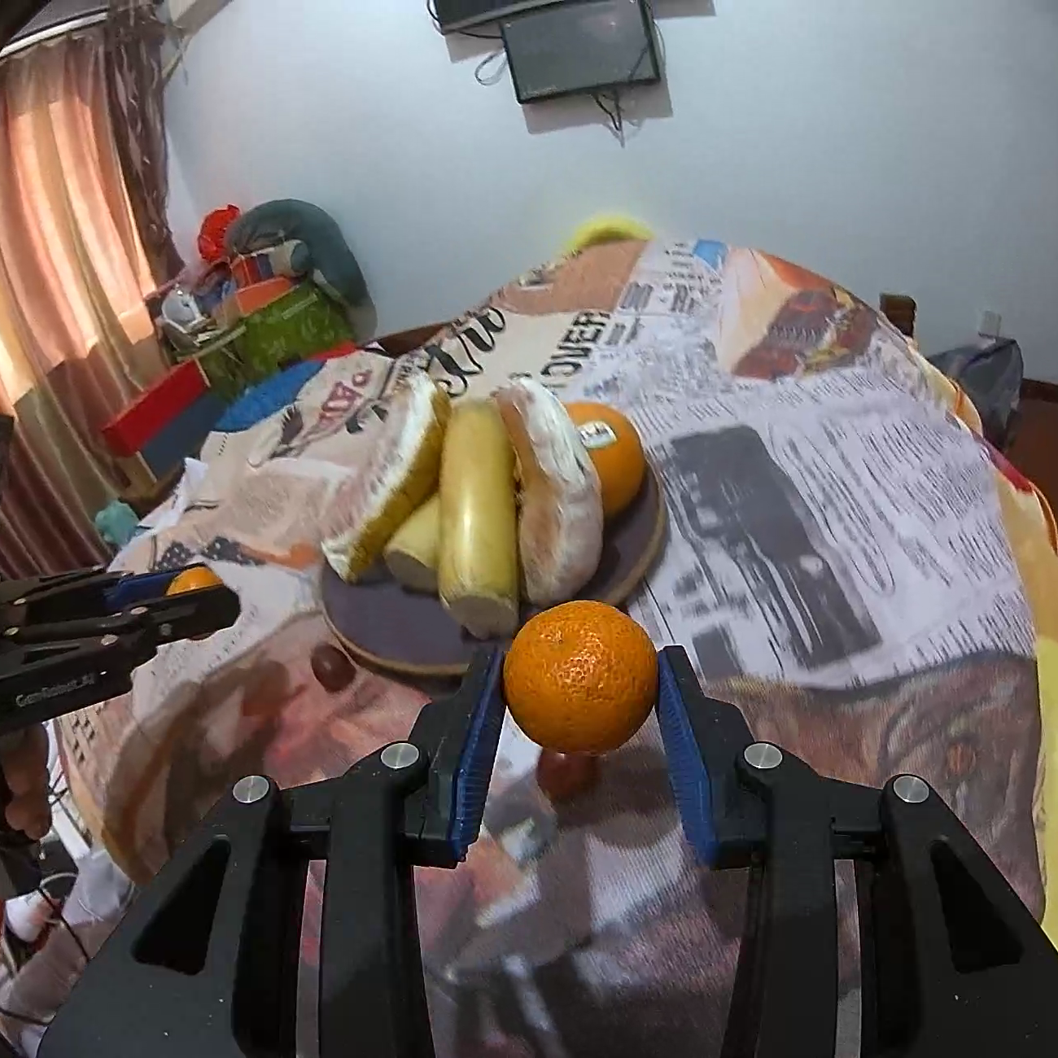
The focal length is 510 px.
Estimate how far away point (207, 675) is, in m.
0.224
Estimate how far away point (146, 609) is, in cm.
13.4
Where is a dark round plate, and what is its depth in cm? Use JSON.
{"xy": [397, 630], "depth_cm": 23.0}
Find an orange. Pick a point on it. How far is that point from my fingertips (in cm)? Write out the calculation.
Where the fingertips would meet: at (579, 678), depth ≈ 12.9 cm
Orange: at (579, 666), depth ≈ 10.6 cm
Forward = object depth − fingertip depth = 10.6 − 12.9 = -2.3 cm
Right of the fingertips ≈ 0.0 cm
Down from the fingertips ≈ -0.9 cm
Total distance = √(forward² + right² + down²) = √((-2.3)² + 0.0² + (-0.9)²) = 2.5 cm
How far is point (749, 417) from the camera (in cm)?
31.7
